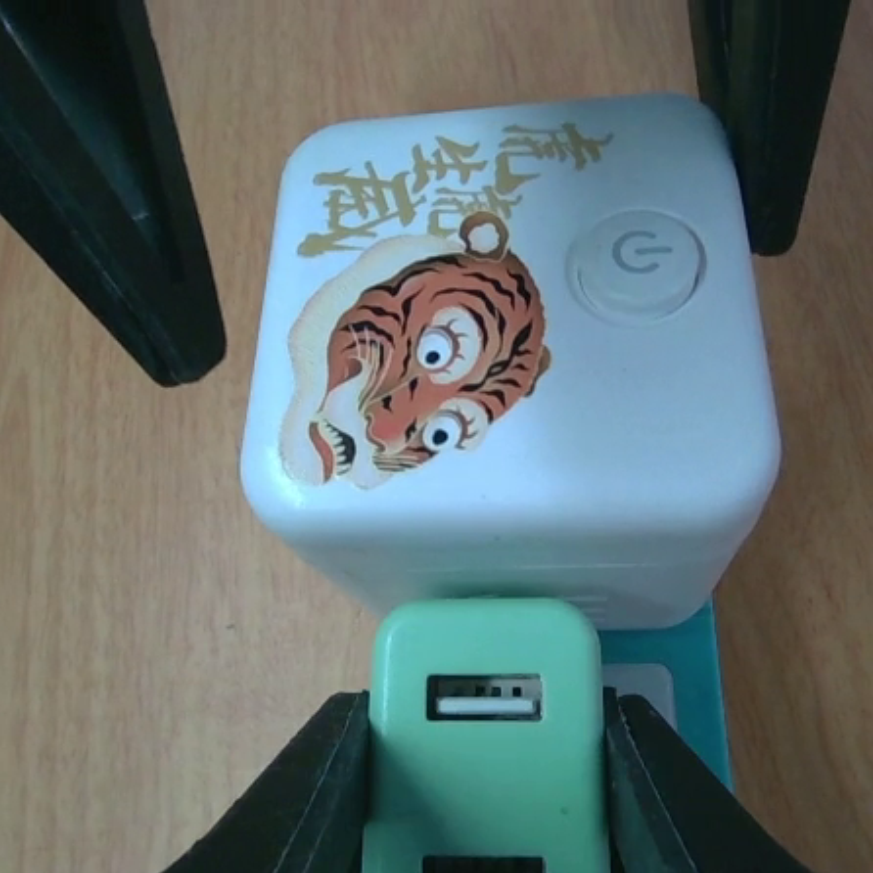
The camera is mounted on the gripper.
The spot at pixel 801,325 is 0 inches above the table.
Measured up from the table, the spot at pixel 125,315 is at 3 inches.
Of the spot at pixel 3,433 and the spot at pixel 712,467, the spot at pixel 712,467 is higher.
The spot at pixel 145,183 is 3 inches above the table.
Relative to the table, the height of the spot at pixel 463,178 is 4 inches.
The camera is 6 inches above the table.
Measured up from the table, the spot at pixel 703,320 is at 4 inches.
